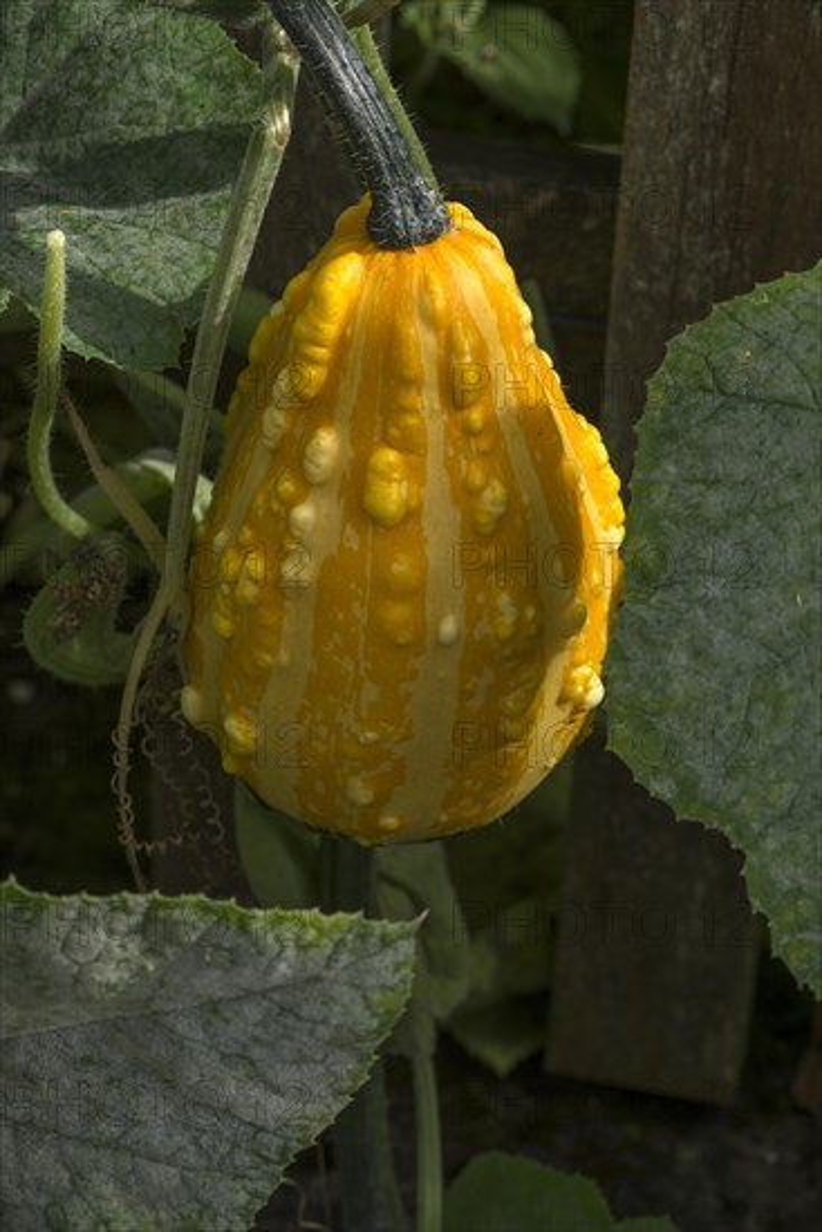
<question>Not the length, the width: how wide is the ornamental pumpkin? In centimetres, please.</question>
<answer>Something like 8.9 centimetres.</answer>
<question>How long is the ornamental pumpkin at its longest point? In centimetres, please.</question>
<answer>13.5 centimetres, roughly.</answer>
